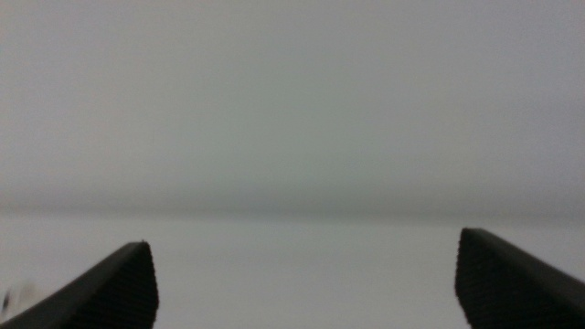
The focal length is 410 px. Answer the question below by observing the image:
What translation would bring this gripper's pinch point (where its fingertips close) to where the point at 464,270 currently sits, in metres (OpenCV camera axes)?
(0.046, -0.001, 0.005)

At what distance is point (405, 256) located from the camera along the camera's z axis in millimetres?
527

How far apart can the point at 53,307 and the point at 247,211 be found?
23.63 inches

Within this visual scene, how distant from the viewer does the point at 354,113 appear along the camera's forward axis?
625 millimetres

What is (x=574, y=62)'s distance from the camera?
603mm

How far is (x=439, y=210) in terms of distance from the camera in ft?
2.224

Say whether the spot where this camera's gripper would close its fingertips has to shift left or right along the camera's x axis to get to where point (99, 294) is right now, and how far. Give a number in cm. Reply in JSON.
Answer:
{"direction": "left", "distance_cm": 4.6}

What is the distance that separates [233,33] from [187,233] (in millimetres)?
288

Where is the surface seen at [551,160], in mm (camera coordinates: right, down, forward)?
(417, -10, 652)

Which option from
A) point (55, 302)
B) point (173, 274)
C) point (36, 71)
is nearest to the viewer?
point (55, 302)

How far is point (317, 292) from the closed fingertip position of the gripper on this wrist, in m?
0.349

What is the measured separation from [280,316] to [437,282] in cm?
19.2

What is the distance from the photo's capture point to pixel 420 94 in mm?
616

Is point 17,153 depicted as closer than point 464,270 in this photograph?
No

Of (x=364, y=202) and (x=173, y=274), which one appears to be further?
(x=364, y=202)

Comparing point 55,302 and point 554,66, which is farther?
point 554,66

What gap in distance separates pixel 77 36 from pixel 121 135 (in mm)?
152

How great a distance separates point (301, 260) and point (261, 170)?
0.619ft

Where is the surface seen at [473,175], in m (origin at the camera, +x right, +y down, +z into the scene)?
(0.296, 0.013, 0.658)

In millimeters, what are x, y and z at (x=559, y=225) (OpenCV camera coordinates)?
(412, 89, 625)

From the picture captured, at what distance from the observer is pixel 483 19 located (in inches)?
22.92

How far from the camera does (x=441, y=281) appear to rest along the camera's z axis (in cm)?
47.9

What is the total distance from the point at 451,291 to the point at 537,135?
1.081ft

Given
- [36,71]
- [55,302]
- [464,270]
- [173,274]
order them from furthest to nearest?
[36,71]
[173,274]
[464,270]
[55,302]

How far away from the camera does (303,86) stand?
611 millimetres

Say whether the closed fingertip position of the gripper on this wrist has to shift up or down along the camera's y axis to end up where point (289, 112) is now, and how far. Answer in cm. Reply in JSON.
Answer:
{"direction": "up", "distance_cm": 11.3}

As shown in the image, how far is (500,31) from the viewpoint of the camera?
58.8 centimetres
